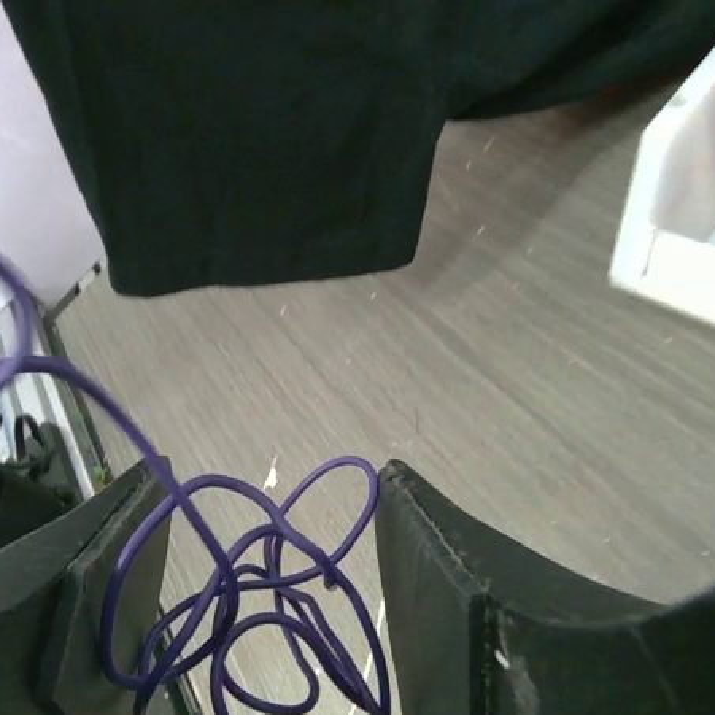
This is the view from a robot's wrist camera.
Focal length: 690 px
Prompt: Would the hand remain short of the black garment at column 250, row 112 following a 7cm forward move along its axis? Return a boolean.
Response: true

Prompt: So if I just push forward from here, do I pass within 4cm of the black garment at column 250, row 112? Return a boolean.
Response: true

